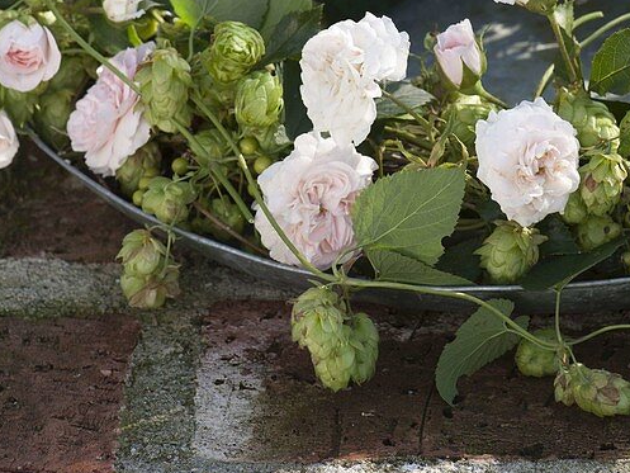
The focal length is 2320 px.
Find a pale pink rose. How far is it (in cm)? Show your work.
Position in the image: (312, 200)
Edges: (289, 264), (335, 141)
Span in the image = √((335 - 289)² + (264 - 141)²) = 131 px
Actual span ≈ 5.0 cm
Distance = focal length × actual span / span in the image = 2320 × 5.0 / 131 = 88.5 cm
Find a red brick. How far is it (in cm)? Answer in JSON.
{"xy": [517, 406], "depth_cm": 88.9}
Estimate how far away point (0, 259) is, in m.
0.98
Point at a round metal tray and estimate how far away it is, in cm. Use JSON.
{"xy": [591, 289], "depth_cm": 88.8}
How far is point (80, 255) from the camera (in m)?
0.98
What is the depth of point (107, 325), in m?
0.94
